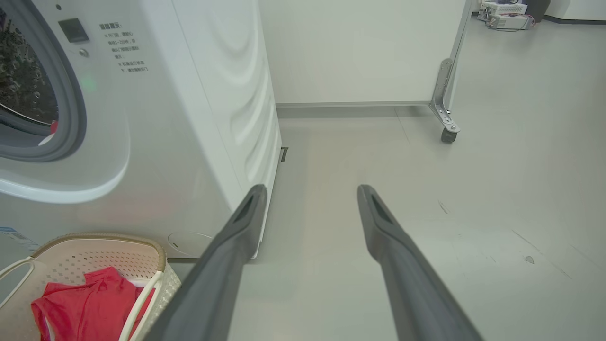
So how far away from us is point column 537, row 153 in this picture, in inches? about 29.5 in
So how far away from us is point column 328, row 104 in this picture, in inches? about 37.0 in
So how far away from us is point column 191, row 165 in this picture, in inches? about 12.9 in
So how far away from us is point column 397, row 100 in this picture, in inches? about 35.8 in
